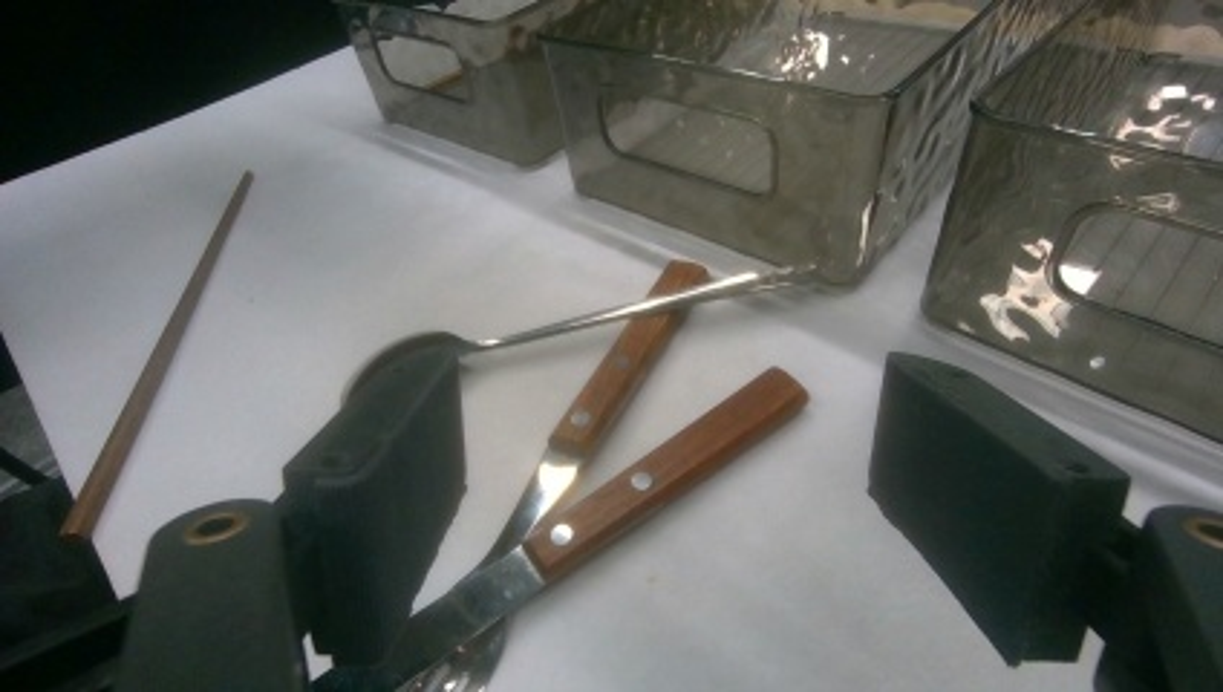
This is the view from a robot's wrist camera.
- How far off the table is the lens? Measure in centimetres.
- 16.7 centimetres
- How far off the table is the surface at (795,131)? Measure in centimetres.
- 6.2 centimetres
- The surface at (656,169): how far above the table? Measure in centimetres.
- 3.0 centimetres
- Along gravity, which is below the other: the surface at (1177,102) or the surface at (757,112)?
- The surface at (1177,102)
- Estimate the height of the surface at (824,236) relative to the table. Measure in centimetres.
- 2.5 centimetres
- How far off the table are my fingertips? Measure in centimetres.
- 8.2 centimetres
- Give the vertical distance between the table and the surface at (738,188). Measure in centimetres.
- 3.4 centimetres
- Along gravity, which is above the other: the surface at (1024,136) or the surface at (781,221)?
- The surface at (1024,136)
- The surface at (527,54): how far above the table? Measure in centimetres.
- 5.7 centimetres
